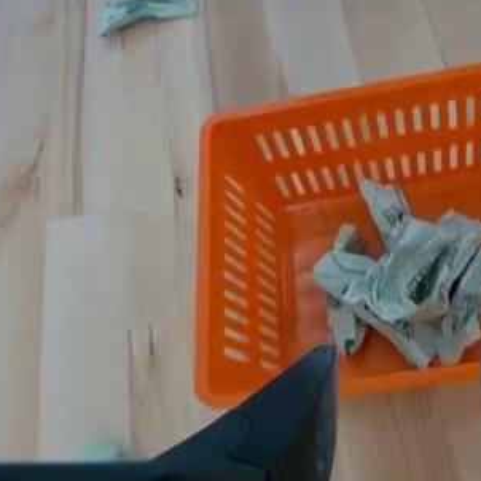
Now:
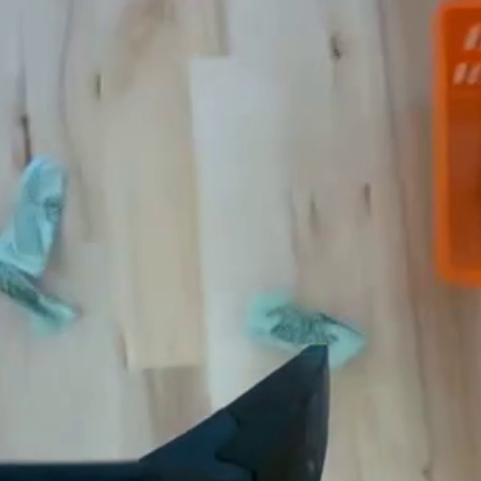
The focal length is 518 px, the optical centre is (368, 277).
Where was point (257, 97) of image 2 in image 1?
[104, 247]
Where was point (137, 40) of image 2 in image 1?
[5, 216]
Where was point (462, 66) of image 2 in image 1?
[278, 177]
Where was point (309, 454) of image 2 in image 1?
on the gripper
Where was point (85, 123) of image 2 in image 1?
out of view
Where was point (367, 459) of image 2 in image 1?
out of view
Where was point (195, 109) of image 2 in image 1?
[47, 267]
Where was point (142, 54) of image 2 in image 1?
[8, 227]
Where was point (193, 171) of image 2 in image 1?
[40, 327]
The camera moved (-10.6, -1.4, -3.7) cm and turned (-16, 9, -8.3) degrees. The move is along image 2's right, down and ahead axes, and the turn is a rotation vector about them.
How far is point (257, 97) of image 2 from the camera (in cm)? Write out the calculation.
Same point in image 1: (104, 247)
Lens distortion: small
Corrected for the turn = (104, 247) rotated by (16, -9, 8.3) degrees = (-13, 31)
Parallax in x = -13 - 257 = -270 px
Pixels from centre = -13 - 368 = -381 px
Depth = (focal length · move right - pixels from centre · move ahead) / parallax = (518 · (-10.6) - (-381) · (-3.7)) / (-270) = (-5490.8 - 1409.7) / (-270) = -6900.5 / (-270) = 25.6 cm
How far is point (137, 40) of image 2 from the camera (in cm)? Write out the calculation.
Same point in image 1: (5, 216)
Lens distortion: small
Corrected for the turn = (5, 216) rotated by (16, -9, 8.3) degrees = (-152, -36)
Parallax in x = -152 - 137 = -289 px
Pixels from centre = -152 - 368 = -520 px
Depth = (focal length · move right - pixels from centre · move ahead) / parallax = (518 · (-10.6) - (-520) · (-3.7)) / (-289) = (-5490.8 - 1924) / (-289) = -7414.8 / (-289) = 25.7 cm
